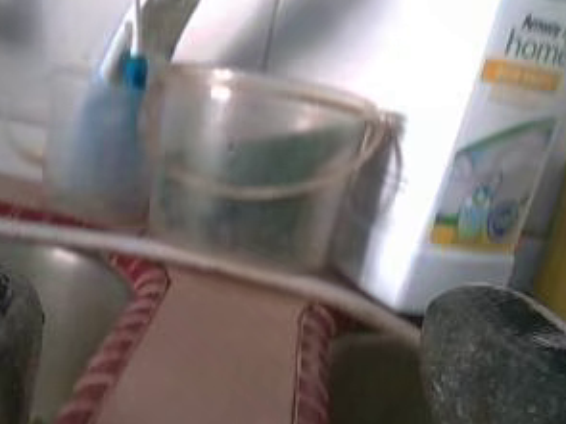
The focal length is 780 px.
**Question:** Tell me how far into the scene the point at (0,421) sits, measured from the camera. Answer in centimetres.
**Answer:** Approximately 7.5 cm.

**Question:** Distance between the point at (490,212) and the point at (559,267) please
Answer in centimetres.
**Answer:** About 9.2 cm apart.

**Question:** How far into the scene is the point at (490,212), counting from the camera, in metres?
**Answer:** That's 0.407 m.

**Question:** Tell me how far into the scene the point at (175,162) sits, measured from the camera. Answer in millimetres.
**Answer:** 386 mm from the camera.

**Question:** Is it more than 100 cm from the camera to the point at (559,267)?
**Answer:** No

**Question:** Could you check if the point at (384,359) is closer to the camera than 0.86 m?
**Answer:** Yes

